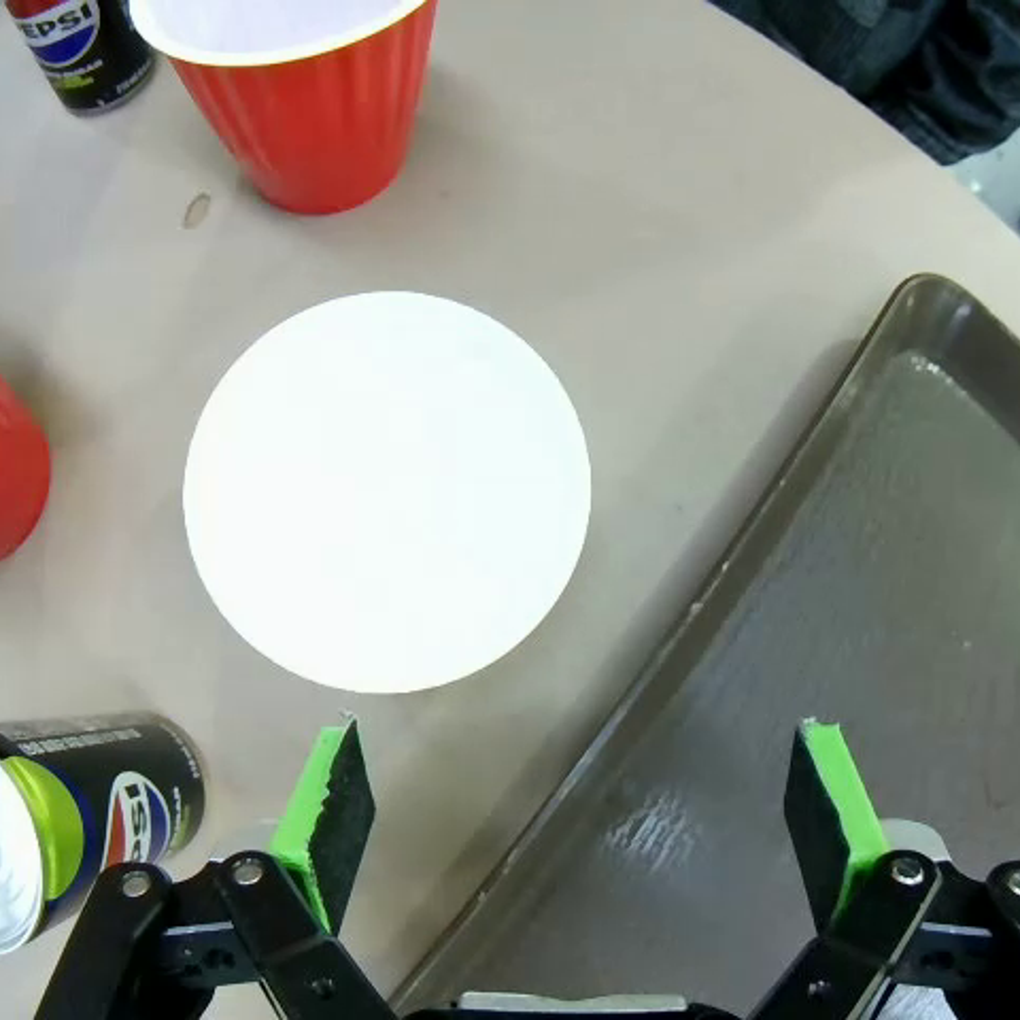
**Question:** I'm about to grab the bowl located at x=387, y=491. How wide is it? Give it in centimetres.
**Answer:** Width-wise, the bowl located at x=387, y=491 comes in at 11.3 cm.

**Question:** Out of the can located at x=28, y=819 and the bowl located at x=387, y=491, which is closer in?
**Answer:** In this photo, of the can located at x=28, y=819 and the bowl located at x=387, y=491, the one closer to the camera is the can.

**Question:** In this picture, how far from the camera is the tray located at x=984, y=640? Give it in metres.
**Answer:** The tray located at x=984, y=640 lies at roughly 0.268 m from the camera.

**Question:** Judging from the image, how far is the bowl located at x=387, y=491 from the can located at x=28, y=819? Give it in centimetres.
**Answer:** The direct distance between the bowl located at x=387, y=491 and the can located at x=28, y=819 works out to 12.3 cm.

